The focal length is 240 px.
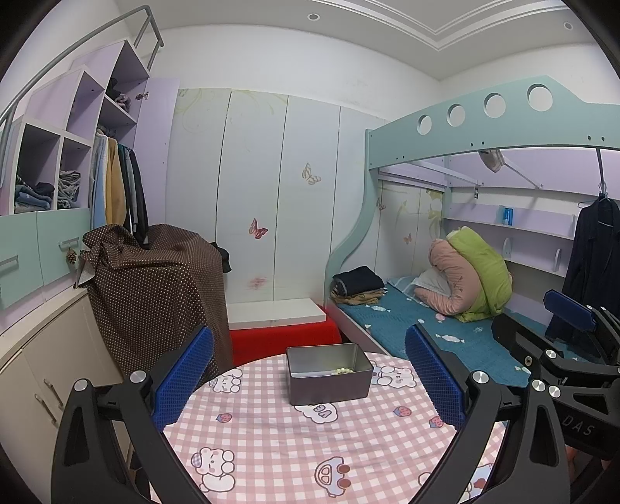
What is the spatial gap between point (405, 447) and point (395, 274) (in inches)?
71.70

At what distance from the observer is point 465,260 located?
1.348m

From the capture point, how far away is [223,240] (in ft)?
4.917

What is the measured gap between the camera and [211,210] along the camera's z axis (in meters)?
1.435

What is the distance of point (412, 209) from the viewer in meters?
1.906

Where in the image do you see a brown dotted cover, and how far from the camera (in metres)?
(155,287), 0.707 metres

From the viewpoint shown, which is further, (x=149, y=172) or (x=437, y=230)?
(x=437, y=230)

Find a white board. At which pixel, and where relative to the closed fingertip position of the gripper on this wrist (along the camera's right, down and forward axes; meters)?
[278,312], offset (-0.210, 0.301, 1.367)

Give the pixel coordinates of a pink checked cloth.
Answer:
(295, 438)

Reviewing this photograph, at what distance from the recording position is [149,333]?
0.728 m

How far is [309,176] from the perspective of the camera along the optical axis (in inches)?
62.74

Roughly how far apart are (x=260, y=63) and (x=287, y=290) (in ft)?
5.665

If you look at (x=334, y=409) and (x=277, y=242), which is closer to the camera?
(x=334, y=409)

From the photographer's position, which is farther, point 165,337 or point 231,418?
point 165,337

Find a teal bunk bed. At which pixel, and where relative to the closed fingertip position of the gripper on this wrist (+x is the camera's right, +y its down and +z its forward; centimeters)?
[446,326], offset (80.9, 36.4, 110.7)

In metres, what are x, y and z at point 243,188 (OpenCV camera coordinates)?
(-0.436, -0.460, 1.474)

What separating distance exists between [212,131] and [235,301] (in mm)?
1169

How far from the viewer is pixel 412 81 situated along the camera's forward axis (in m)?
1.694

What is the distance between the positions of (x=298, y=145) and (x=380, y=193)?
730 mm

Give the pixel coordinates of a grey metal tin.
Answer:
(328, 373)

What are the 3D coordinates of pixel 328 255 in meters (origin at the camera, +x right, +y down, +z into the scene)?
(0.129, -0.028, 1.759)

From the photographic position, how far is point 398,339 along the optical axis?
112.5cm
